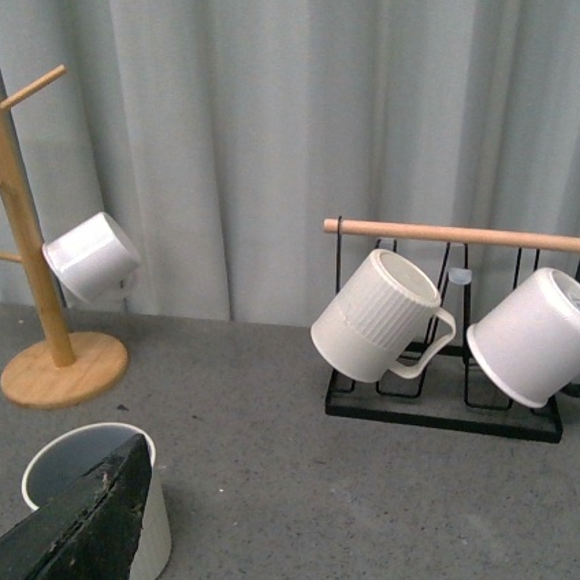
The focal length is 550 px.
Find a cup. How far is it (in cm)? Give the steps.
Location: (389, 300)
Edge pixels: (345, 375), (427, 276)
Size in the image = sqrt((427 - 345)^2 + (375 - 276)^2) = 129 px
Physical size: about 11.5 cm
Depth = focal length * physical size / size in the image = 550 * 11.5 / 129 = 49.0 cm
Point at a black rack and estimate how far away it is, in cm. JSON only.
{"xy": [461, 401], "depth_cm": 55.5}
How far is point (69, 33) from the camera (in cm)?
54.9
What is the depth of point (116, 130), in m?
0.603
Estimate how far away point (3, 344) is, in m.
0.655
